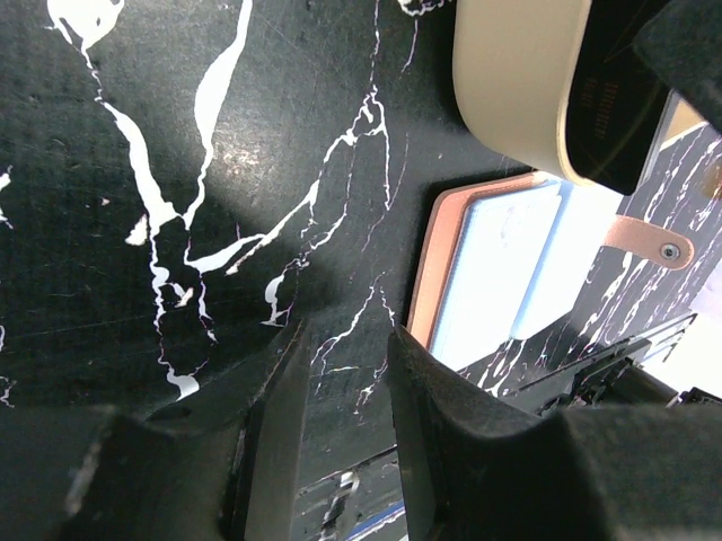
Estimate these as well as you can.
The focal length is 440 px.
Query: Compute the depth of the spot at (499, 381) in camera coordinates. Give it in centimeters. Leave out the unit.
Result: 30
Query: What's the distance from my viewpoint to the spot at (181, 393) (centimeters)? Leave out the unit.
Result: 14
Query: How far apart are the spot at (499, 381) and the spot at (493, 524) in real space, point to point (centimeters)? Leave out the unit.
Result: 27
